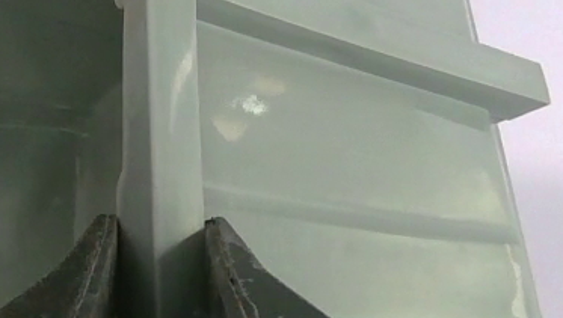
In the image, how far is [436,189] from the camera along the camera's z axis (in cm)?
22.7

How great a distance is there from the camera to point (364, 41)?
216mm

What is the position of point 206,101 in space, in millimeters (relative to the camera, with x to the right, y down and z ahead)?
(-20, -15, 167)

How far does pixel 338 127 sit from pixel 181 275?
9.2 centimetres

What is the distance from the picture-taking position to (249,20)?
0.184 meters

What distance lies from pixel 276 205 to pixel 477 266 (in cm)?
8.5

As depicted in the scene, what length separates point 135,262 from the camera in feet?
0.422

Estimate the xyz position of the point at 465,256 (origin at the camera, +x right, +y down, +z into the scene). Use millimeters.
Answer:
(58, 32, 226)

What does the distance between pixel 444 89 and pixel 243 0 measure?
0.313 feet

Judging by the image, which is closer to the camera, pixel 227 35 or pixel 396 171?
pixel 227 35

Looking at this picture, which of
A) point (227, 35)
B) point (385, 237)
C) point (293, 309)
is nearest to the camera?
point (293, 309)

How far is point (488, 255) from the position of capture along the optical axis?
23.4 cm

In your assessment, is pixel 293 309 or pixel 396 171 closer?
pixel 293 309

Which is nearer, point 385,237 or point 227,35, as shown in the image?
point 227,35

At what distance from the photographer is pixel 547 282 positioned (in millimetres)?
789

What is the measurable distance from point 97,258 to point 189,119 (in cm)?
4.3

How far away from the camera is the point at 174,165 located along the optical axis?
0.445 feet

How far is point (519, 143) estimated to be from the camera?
0.707m

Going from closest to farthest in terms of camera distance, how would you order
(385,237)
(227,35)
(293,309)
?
1. (293,309)
2. (227,35)
3. (385,237)

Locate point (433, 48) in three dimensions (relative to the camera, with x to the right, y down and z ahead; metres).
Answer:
(0.052, -0.039, 0.241)

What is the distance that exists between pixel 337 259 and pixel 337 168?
28 millimetres

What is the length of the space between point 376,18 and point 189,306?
13.5 cm

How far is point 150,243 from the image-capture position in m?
0.126
